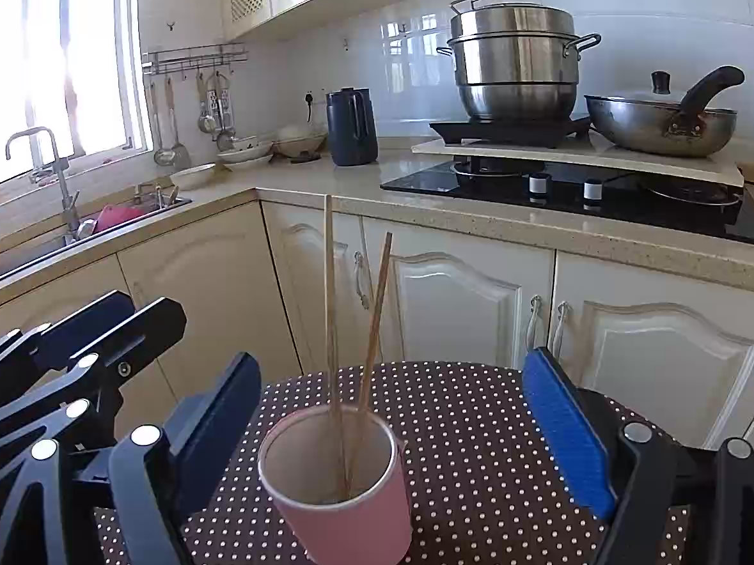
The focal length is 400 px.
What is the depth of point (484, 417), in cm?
34.6
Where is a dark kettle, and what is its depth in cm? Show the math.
Position in the image: (348, 107)
Opposite edges: (329, 130), (374, 123)
Size in pixels = √((374 − 329)² + (130 − 123)²) = 46 px
Physical size ≈ 13.8 cm
Depth = focal length × physical size ÷ size in pixels = 400 × 13.8 ÷ 46 = 120.0 cm
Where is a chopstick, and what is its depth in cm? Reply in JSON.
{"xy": [362, 421], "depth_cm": 22.7}
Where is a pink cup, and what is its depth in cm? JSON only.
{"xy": [359, 537], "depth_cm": 18.1}
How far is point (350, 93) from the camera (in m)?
1.088
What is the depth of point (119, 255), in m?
0.779
